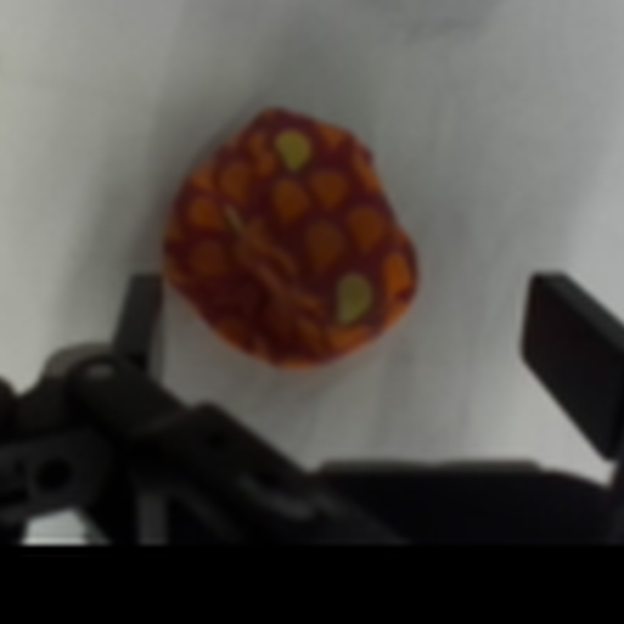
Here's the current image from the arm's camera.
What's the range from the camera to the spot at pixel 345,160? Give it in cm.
I'd say 18.6 cm.
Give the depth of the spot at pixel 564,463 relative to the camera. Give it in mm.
268 mm from the camera.
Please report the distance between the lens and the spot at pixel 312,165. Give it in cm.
Close to 18.2 cm.
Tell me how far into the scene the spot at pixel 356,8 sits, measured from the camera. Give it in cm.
Estimated at 21.4 cm.
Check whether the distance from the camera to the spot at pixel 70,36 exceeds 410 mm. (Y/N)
N
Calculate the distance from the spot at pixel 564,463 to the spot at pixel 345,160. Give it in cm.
That's roughly 14.8 cm.
